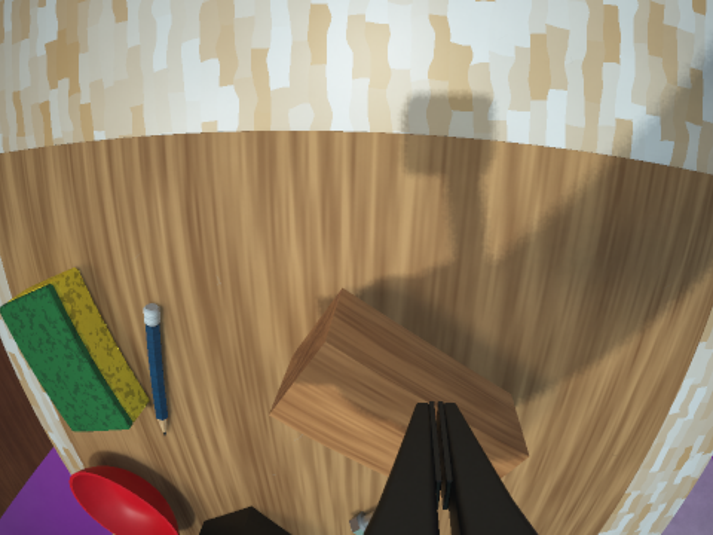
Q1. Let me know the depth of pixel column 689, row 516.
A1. The camera is 0.94 m from pixel column 689, row 516.

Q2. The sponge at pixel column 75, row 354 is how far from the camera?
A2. About 0.20 m.

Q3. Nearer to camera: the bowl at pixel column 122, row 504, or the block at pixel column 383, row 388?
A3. The block is in front.

